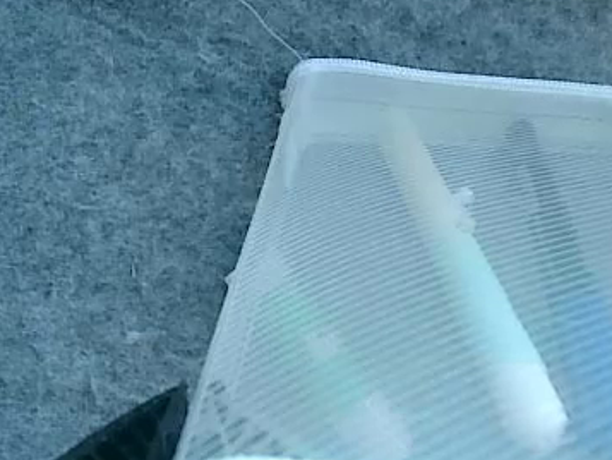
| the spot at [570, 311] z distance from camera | 23.9 cm |
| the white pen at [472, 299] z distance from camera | 23.7 cm |
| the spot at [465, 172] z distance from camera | 25.3 cm |
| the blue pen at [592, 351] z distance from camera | 23.2 cm |
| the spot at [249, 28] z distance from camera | 26.5 cm |
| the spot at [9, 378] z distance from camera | 25.7 cm |
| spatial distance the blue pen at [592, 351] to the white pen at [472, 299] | 3.6 cm |
